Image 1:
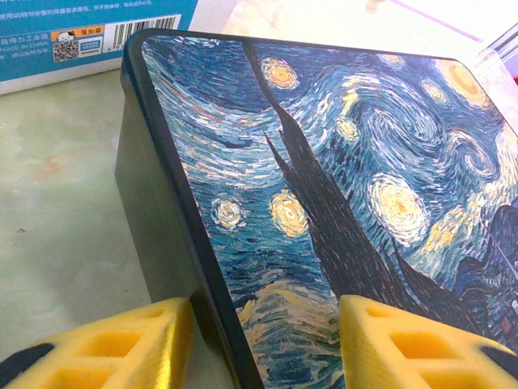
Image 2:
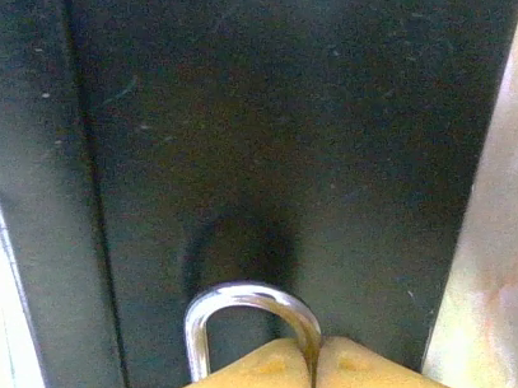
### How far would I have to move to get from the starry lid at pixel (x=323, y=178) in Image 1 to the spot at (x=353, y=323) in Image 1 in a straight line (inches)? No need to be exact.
2 inches.

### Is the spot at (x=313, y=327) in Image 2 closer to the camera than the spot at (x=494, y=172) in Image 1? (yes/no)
Yes.

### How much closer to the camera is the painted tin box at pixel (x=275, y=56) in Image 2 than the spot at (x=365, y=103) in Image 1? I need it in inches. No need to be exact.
3 inches.

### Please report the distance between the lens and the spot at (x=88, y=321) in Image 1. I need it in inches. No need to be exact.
5 inches.

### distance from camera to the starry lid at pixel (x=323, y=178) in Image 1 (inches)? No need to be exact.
4 inches.

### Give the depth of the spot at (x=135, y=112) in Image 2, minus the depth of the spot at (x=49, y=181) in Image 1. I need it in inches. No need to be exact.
-3 inches.

